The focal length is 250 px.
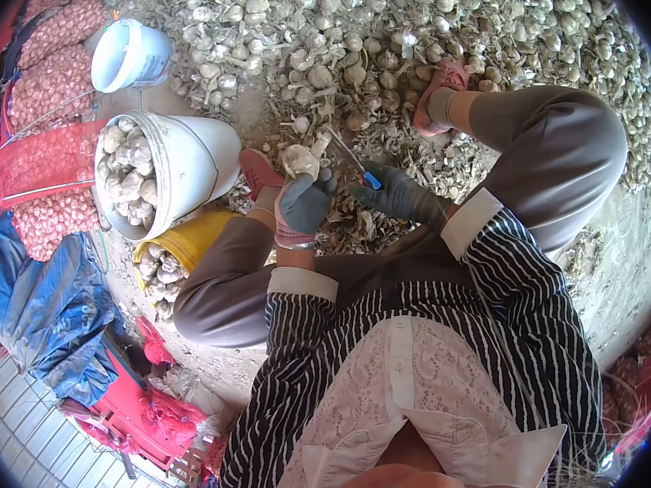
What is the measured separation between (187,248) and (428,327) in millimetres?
513

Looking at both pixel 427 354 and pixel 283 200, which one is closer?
pixel 427 354

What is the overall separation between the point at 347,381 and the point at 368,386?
0.076 feet

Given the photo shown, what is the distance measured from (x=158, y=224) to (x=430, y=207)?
0.51 metres

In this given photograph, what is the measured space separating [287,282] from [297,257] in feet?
0.16

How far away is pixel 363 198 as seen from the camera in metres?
0.37

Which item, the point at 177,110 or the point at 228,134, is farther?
the point at 177,110

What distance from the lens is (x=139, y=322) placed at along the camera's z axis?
126.6 cm

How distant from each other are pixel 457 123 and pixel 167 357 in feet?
6.25

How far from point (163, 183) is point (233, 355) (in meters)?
1.04

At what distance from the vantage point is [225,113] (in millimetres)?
644

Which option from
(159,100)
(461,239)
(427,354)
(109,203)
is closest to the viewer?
(427,354)

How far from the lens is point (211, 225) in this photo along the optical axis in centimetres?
64.6

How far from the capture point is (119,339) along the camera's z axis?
1.56m

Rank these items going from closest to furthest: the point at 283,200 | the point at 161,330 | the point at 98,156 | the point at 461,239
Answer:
the point at 461,239 → the point at 283,200 → the point at 98,156 → the point at 161,330

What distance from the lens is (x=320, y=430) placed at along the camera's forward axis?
19.4cm

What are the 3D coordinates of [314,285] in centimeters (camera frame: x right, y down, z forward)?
(-1.8, 6.6, 39.9)

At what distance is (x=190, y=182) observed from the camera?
0.48m

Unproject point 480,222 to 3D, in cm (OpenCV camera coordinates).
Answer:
(20.4, -2.8, 28.2)

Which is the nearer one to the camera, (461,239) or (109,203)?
(461,239)

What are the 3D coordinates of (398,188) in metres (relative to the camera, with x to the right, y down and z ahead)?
(0.106, -0.081, 0.347)

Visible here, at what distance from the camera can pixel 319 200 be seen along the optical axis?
411 mm

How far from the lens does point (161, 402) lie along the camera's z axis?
3.697 ft
